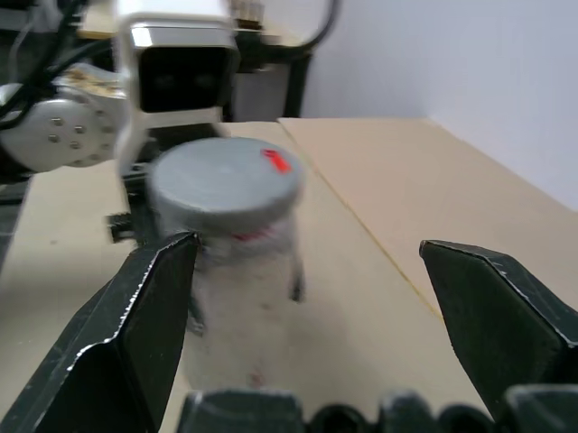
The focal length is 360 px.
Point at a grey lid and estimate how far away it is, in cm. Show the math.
Location: (213, 185)
Opposite edges: (148, 185), (300, 185)
Size in pixels = 300 − 148 = 152 px
Real size ≈ 5.1 cm
Distance from the camera = focal length × real size / size in pixels = 360 × 5.1 / 152 = 12.1 cm
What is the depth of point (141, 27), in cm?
13.5
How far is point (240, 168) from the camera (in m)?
0.128
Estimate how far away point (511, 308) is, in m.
0.066
